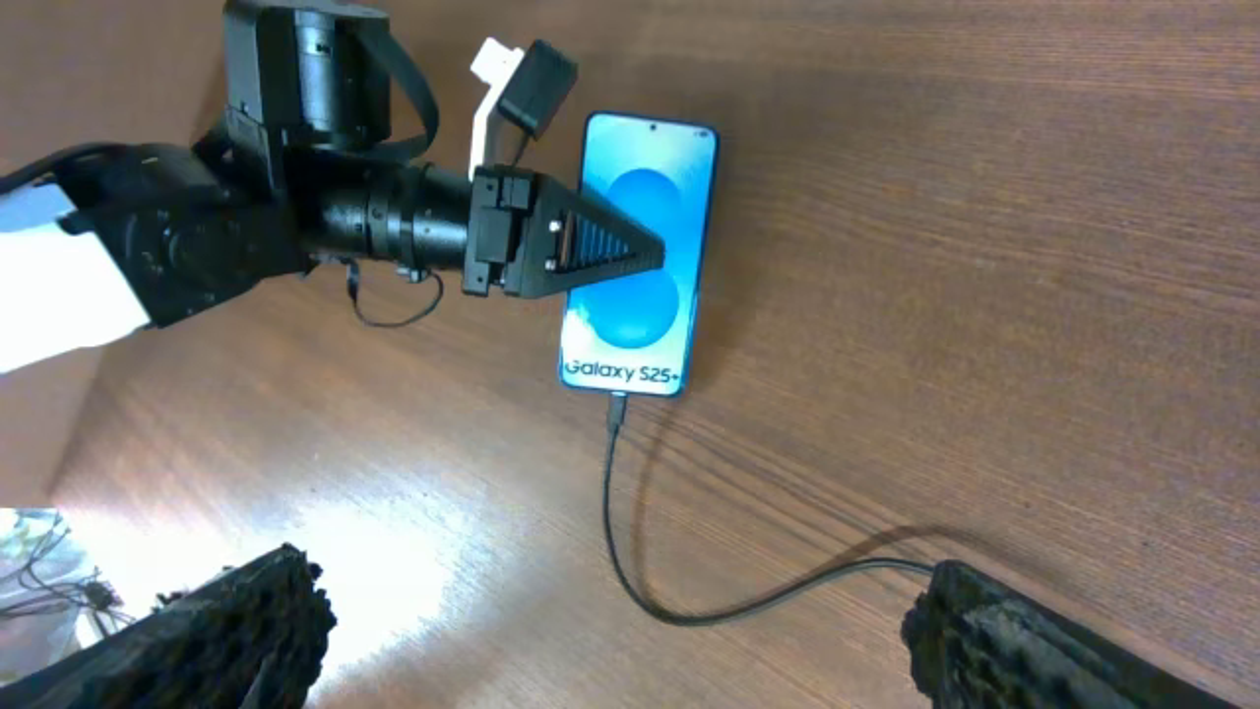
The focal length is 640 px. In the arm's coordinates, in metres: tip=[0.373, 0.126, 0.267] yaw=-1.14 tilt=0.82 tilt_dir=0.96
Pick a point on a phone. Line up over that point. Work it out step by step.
Phone: at (650, 156)
Going straight down, the gripper lands at: (879, 541)
Error right in the image: about -0.095 m
Error up in the image: about 0.211 m
Image right, in the arm's axes = (cos(yaw), sin(yaw)) = (cos(-1.14), sin(-1.14)) = (0.418, -0.909)
Image up, in the arm's axes = (-sin(yaw), cos(yaw)) = (0.909, 0.418)
Move = error right * image right + error up * image up = -0.095 * (0.418, -0.909) + 0.211 * (0.909, 0.418) = (0.152, 0.175) m
New position = tip + move = (0.373, 0.126) + (0.152, 0.175) = (0.525, 0.301) m
Distance to move = sqrt(0.152^2 + 0.175^2) = 0.232 m
Lined up before the move (within 0.02 m)? 0.232 >= 0.02, so no
